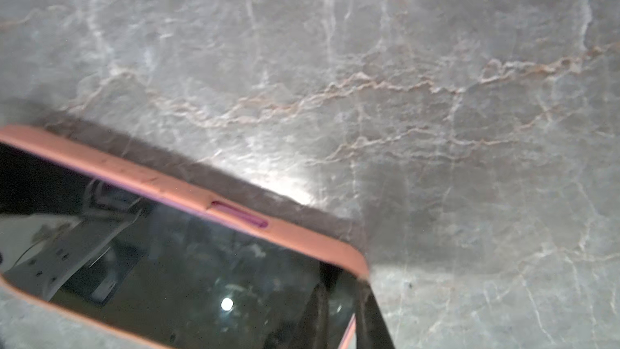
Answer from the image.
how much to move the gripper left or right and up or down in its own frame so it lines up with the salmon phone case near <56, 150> 4.0 inches left and 1.6 inches up
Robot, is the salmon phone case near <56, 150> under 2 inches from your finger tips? no
